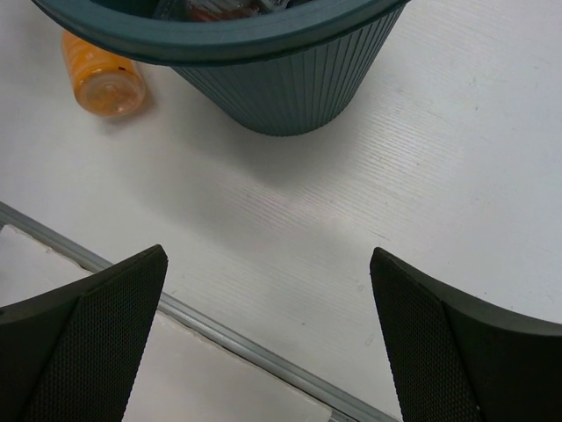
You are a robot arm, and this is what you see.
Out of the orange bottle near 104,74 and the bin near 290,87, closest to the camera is the bin.
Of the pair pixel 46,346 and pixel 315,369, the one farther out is pixel 315,369.
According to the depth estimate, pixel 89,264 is 38 cm from the camera.
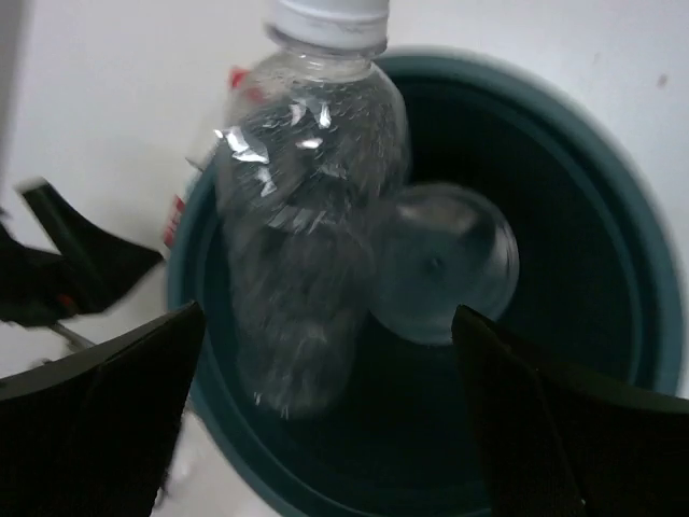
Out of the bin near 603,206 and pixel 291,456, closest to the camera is the bin near 603,206.
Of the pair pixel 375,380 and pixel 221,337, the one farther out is pixel 375,380.
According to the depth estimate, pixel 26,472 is 7 cm from the camera.
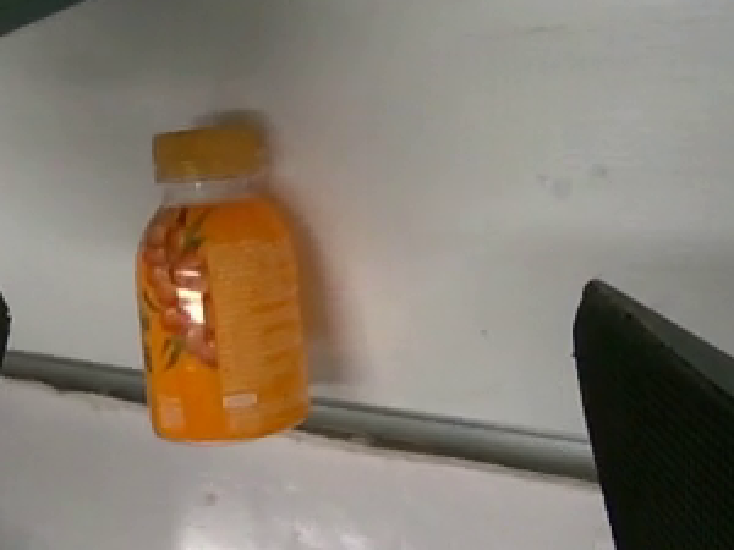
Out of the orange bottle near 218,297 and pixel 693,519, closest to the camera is pixel 693,519.
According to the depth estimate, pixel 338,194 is 38 cm from the camera.
